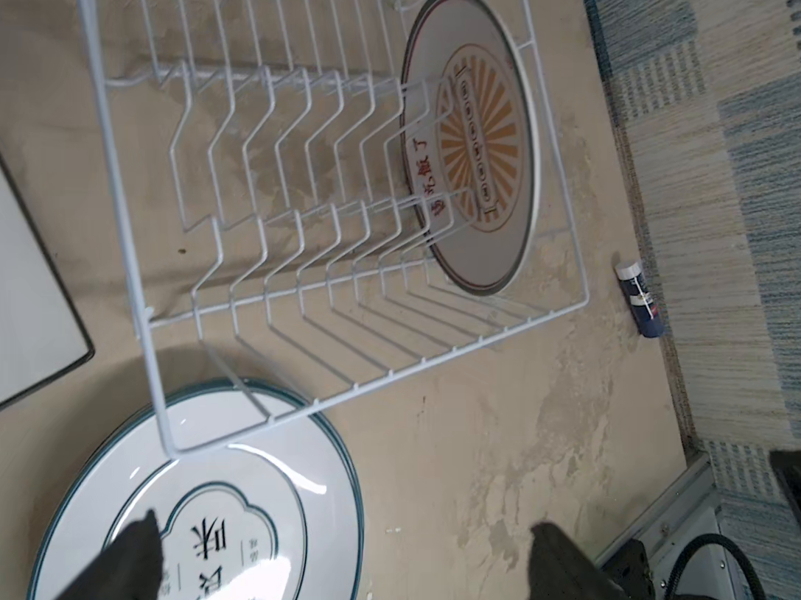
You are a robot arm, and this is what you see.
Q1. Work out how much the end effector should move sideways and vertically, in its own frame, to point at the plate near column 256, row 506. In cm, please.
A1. left by 5.6; down by 19.4

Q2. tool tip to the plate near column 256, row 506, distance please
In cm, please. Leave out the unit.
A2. 26.4

